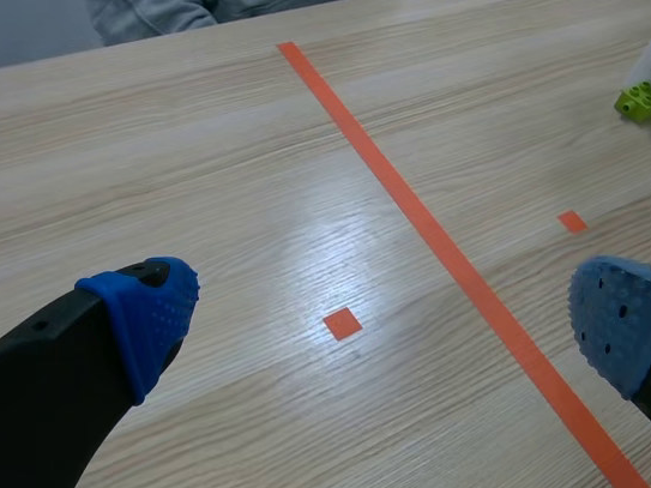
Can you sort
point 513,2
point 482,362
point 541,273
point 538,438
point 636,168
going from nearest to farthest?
point 538,438 < point 482,362 < point 541,273 < point 636,168 < point 513,2

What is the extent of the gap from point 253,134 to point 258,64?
102 mm

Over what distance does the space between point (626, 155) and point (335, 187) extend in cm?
27.2

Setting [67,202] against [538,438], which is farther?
[67,202]

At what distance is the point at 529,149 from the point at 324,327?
0.840 feet

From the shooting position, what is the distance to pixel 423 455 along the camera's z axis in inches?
10.63

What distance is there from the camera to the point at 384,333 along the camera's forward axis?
314 mm

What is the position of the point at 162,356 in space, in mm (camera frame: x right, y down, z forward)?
(-34, 24, 99)

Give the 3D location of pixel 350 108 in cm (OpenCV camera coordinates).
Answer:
(2.4, -12.7, 44.5)

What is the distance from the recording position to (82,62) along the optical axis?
0.471 m

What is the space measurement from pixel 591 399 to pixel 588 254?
0.117m

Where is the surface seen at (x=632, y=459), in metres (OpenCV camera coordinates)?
(0.184, 0.130, 0.269)

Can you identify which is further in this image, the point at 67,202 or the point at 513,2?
the point at 513,2

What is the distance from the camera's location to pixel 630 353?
0.086 metres

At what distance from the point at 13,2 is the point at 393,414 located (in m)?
0.863

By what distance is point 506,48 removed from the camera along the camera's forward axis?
51.0cm

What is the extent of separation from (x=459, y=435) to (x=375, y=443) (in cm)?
5.1

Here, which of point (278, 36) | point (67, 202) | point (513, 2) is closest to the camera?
point (67, 202)

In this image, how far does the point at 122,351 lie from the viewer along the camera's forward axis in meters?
0.089

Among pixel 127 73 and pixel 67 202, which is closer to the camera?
pixel 67 202

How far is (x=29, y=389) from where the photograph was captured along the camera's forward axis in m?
0.070

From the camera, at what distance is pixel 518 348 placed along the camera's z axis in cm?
31.0

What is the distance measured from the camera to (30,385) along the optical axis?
0.070m
